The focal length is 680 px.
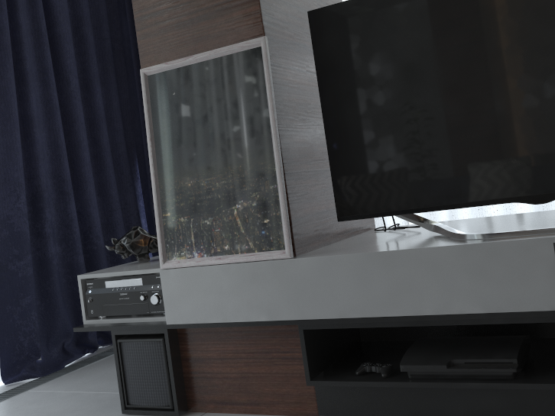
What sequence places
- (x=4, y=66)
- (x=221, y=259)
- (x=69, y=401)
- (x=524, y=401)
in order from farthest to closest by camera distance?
1. (x=4, y=66)
2. (x=69, y=401)
3. (x=221, y=259)
4. (x=524, y=401)

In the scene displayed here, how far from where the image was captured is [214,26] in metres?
2.20

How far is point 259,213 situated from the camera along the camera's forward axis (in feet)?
7.03

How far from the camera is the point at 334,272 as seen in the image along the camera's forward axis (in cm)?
202

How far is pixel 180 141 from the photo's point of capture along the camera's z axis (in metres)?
2.27

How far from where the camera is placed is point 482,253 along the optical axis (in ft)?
6.00

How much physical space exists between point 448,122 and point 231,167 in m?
0.69

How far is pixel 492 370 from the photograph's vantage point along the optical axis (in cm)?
185

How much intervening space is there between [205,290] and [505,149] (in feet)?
3.38

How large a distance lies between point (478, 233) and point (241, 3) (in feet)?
3.35

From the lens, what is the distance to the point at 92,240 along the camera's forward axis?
3.68 meters

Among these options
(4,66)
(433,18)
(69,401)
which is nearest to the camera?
(433,18)

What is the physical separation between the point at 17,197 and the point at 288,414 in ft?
5.93

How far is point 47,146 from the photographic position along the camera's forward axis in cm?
348

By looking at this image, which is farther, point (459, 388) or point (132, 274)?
point (132, 274)

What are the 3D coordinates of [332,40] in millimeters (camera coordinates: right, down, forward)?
(177, -544, 2178)

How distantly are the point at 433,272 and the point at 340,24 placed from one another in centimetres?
85

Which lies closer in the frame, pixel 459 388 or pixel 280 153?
pixel 459 388

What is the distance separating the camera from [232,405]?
2.29 m

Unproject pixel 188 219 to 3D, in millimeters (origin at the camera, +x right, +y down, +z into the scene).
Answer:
(-300, 38, 2263)

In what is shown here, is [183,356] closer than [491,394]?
No

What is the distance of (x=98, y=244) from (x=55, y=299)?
402 millimetres

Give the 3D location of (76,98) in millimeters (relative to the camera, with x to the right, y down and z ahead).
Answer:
(-1106, -599, 3637)
